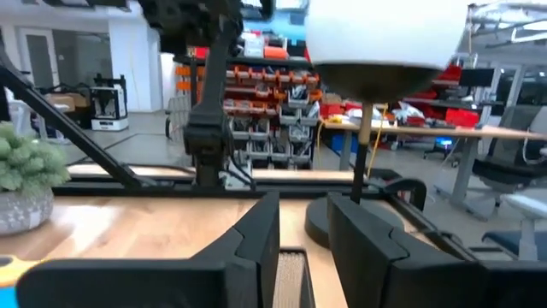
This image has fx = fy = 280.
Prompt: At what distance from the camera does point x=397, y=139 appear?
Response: around 4.55 m

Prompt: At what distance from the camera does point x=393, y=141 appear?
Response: around 4.53 m

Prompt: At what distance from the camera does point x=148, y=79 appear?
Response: around 5.31 m

